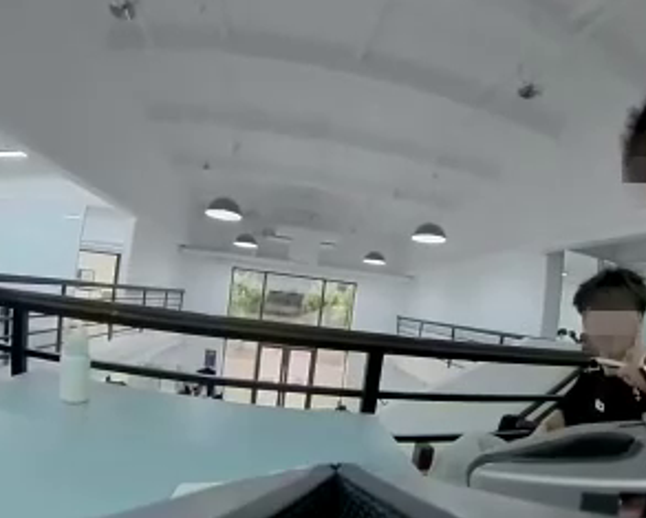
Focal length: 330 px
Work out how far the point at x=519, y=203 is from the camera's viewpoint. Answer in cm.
around 457.2 centimetres
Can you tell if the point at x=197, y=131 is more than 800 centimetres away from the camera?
no
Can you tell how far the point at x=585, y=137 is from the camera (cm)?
around 346.8 centimetres
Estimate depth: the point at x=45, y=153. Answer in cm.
around 276.0 centimetres
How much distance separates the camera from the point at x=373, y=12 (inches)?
around 110.6 inches
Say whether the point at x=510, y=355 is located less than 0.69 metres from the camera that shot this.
no
